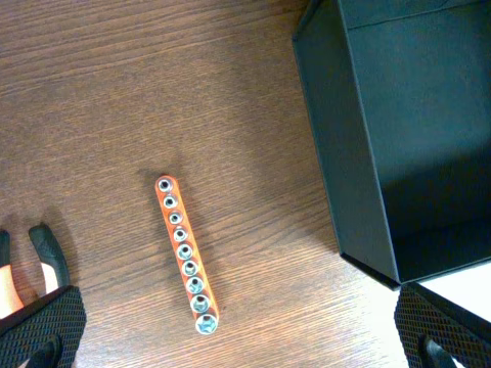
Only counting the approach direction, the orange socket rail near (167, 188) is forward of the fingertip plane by 14.3 cm.
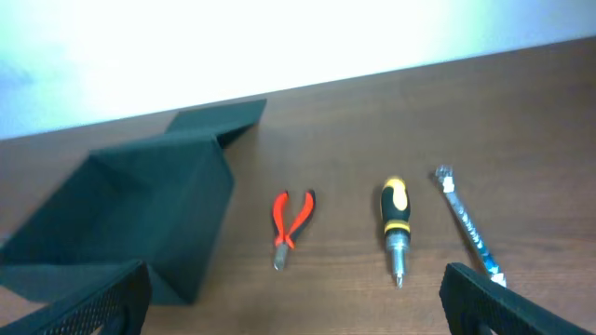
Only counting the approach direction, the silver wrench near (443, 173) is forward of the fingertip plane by 25.6 cm.
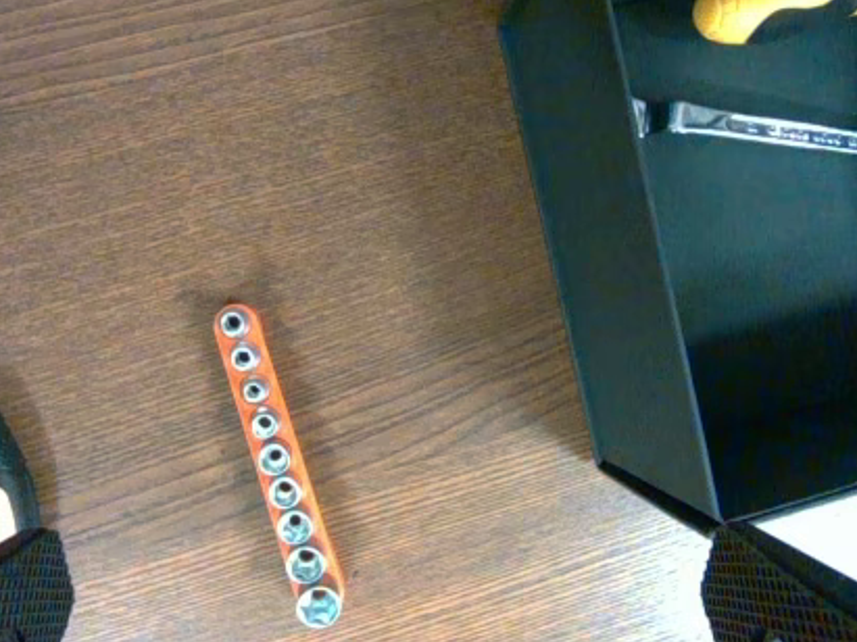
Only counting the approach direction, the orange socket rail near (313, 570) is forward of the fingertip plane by 10.7 cm.
